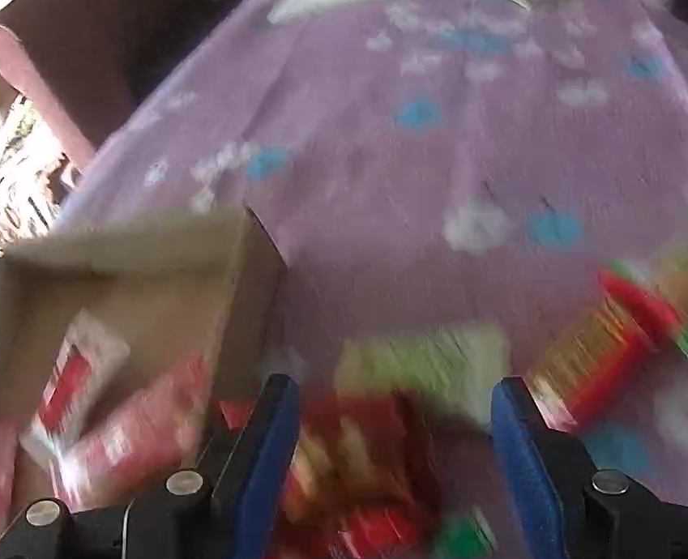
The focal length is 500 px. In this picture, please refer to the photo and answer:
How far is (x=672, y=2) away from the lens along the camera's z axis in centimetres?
22.8

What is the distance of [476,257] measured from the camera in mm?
189

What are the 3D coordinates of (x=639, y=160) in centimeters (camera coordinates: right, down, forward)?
(12.5, -5.0, 18.1)

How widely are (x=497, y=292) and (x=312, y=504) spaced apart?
0.100 meters

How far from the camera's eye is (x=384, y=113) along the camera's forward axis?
0.264 meters

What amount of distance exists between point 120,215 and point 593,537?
31.6 centimetres

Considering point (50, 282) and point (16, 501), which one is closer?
point (16, 501)

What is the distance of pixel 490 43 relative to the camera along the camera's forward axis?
10.74 inches

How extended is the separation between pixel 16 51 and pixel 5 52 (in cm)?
5.3

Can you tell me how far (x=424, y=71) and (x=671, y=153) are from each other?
155mm

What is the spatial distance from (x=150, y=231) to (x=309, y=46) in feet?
0.695

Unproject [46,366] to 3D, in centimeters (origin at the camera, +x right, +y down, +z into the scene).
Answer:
(-16.9, 5.0, 24.4)

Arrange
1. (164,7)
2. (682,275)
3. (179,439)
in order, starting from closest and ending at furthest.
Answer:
(682,275)
(179,439)
(164,7)

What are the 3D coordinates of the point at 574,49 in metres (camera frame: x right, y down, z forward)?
(0.130, -0.132, 0.242)

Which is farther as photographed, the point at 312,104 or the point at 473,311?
the point at 312,104

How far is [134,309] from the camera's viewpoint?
242 mm

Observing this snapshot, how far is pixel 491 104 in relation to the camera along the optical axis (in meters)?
0.236

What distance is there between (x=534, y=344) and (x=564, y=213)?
0.191 feet

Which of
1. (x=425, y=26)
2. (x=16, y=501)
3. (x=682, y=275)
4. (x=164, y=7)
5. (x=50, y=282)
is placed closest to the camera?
(x=682, y=275)

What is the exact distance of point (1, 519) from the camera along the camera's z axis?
0.182 m

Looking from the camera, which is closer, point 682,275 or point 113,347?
point 682,275

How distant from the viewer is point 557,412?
0.132 meters

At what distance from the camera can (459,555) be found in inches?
4.99
